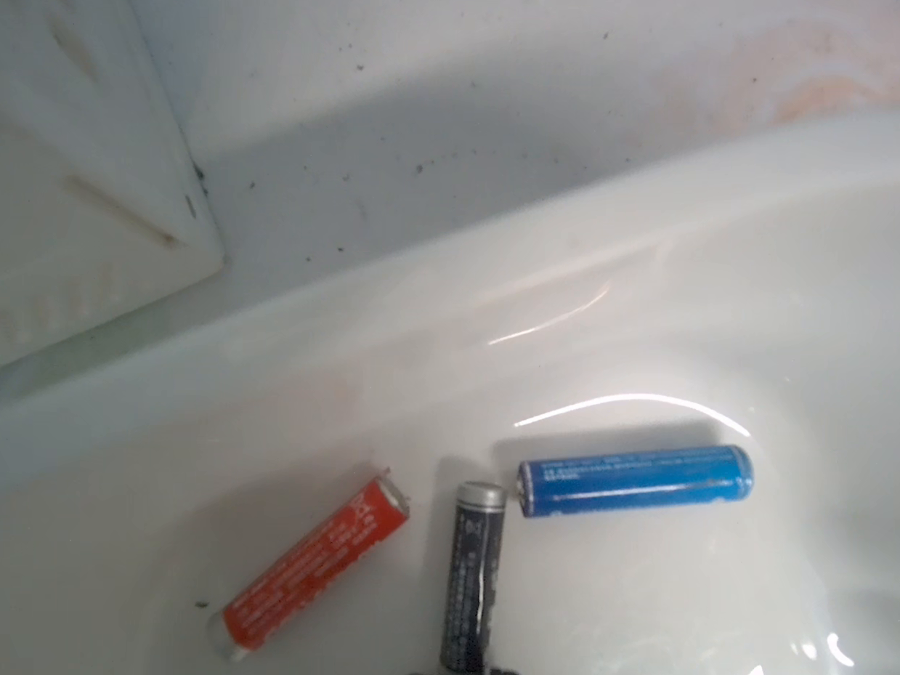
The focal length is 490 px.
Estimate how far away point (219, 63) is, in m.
0.096
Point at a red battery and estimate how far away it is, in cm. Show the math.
Position in the image: (370, 516)
Edge pixels: (217, 647), (399, 492)
Apparent size = √((399 - 217)² + (647 - 492)²) = 239 px
Real size ≈ 4.4 cm
Depth = focal length · real size / apparent size = 490 · 4.4 / 239 = 9.0 cm
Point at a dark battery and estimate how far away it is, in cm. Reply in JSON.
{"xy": [482, 498], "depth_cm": 9.1}
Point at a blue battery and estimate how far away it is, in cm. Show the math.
Position in the image: (637, 479)
Edge pixels: (518, 490), (752, 470)
Apparent size = √((752 - 518)² + (490 - 470)²) = 235 px
Real size ≈ 4.3 cm
Depth = focal length · real size / apparent size = 490 · 4.3 / 235 = 9.0 cm
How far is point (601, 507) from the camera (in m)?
0.090
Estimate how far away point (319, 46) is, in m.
0.096
